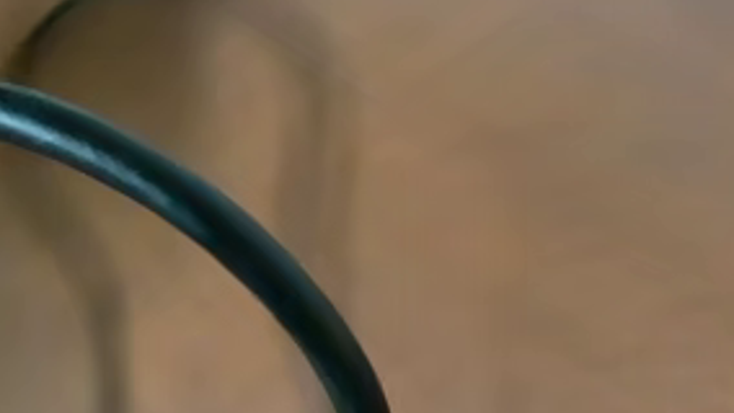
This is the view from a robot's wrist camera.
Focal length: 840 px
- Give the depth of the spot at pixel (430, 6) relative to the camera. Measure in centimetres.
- 35.1 cm
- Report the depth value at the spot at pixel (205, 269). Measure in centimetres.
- 32.4 cm
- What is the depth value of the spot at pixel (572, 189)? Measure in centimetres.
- 29.3 cm
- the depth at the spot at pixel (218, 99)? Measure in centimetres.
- 36.3 cm
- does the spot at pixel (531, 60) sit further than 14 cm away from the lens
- Yes
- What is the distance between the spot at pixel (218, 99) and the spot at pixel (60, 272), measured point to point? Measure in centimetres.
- 9.8 cm
